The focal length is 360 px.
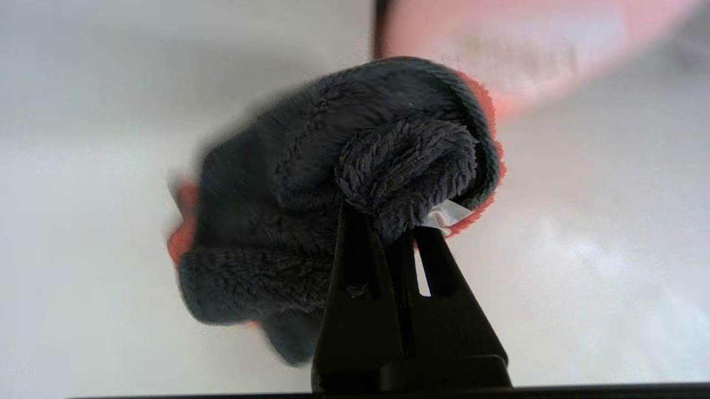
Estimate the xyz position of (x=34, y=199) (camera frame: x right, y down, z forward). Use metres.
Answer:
(-0.206, -0.001, 0.225)

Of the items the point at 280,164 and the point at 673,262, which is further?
the point at 673,262

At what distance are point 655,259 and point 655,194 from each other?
0.051 metres

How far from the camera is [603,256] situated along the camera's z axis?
0.262 meters

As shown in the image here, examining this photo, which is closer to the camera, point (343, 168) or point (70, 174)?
point (343, 168)

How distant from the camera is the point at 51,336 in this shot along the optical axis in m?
0.220

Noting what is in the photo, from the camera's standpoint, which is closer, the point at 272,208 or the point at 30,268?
the point at 272,208

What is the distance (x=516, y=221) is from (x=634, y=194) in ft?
0.368

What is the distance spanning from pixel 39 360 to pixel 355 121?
0.252m

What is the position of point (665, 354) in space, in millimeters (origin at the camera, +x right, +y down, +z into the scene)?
(240, 120, 273)

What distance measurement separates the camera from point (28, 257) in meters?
0.223

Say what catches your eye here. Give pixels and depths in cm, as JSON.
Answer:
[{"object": "towel", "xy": [332, 189], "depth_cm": 12.5}]

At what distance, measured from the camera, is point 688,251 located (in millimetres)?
284

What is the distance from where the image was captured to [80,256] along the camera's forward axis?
0.230m

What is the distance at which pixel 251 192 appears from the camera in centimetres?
13.5

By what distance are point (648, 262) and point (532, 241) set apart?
109 millimetres

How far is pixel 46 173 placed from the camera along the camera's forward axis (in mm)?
226

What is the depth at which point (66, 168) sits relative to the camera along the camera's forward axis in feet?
0.748
